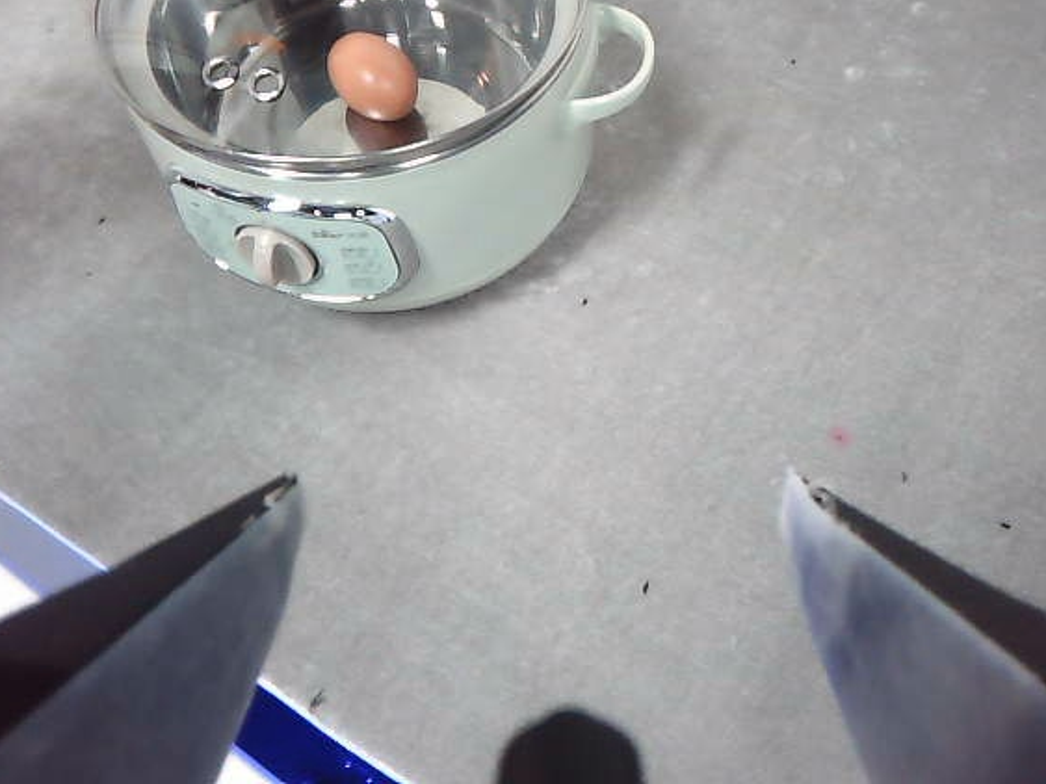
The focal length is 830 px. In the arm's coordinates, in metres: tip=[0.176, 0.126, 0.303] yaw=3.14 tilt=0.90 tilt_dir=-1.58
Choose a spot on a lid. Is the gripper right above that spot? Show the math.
Lid: pixel (491, 4)
Spot straight below the gripper: (542, 715)
Offset right in the picture: about -0.036 m
Offset up in the picture: about 0.362 m
Picture right, in the arm's axes = (cos(yaw), sin(yaw)) = (cos(3.14), sin(3.14)) = (-1.000, 0.002)
Picture up, in the arm's axes = (-sin(yaw), cos(yaw)) = (-0.002, -1.000)
Move = offset right * picture right + offset up * picture up = -0.036 * (-1.000, 0.002) + 0.362 * (-0.002, -1.000) = (0.035, -0.362) m
Target = tip + move = (0.176, 0.126) + (0.035, -0.362) = (0.211, -0.236) m
Distance to move = sqrt(0.035^2 + (-0.362)^2) = 0.364 m
Lined up (within 0.02 m)? 0.364 >= 0.02, so no
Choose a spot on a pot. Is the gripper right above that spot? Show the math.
Pot: pixel (491, 171)
Spot straight below the gripper: (542, 715)
Offset right in the picture: about -0.028 m
Offset up in the picture: about 0.220 m
Picture right, in the arm's axes = (cos(yaw), sin(yaw)) = (cos(3.14), sin(3.14)) = (-1.000, 0.002)
Picture up, in the arm's axes = (-sin(yaw), cos(yaw)) = (-0.002, -1.000)
Move = offset right * picture right + offset up * picture up = -0.028 * (-1.000, 0.002) + 0.220 * (-0.002, -1.000) = (0.028, -0.220) m
Target = tip + move = (0.176, 0.126) + (0.028, -0.220) = (0.204, -0.094) m
Distance to move = sqrt(0.028^2 + (-0.220)^2) = 0.222 m
Lined up (within 0.02 m)? 0.222 >= 0.02, so no
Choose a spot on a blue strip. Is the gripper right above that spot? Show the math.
Blue strip: pixel (62, 543)
Spot straight below the gripper: (542, 715)
Offset right in the picture: about -0.240 m
Offset up in the picture: about 0.077 m
Picture right, in the arm's axes = (cos(yaw), sin(yaw)) = (cos(3.14), sin(3.14)) = (-1.000, 0.002)
Picture up, in the arm's axes = (-sin(yaw), cos(yaw)) = (-0.002, -1.000)
Move = offset right * picture right + offset up * picture up = -0.240 * (-1.000, 0.002) + 0.077 * (-0.002, -1.000) = (0.240, -0.077) m
Target = tip + move = (0.176, 0.126) + (0.240, -0.077) = (0.416, 0.049) m
Distance to move = sqrt(0.240^2 + (-0.077)^2) = 0.252 m
Lined up (within 0.02 m)? 0.252 >= 0.02, so no
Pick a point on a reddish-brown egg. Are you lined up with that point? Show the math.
Reddish-brown egg: pixel (374, 75)
Spot straight below the gripper: (542, 715)
Offset right in the picture: about -0.094 m
Offset up in the picture: about 0.300 m
Picture right, in the arm's axes = (cos(yaw), sin(yaw)) = (cos(3.14), sin(3.14)) = (-1.000, 0.002)
Picture up, in the arm's axes = (-sin(yaw), cos(yaw)) = (-0.002, -1.000)
Move = offset right * picture right + offset up * picture up = -0.094 * (-1.000, 0.002) + 0.300 * (-0.002, -1.000) = (0.093, -0.300) m
Target = tip + move = (0.176, 0.126) + (0.093, -0.300) = (0.269, -0.174) m
Distance to move = sqrt(0.093^2 + (-0.300)^2) = 0.314 m
Lined up (within 0.02 m)? 0.314 >= 0.02, so no
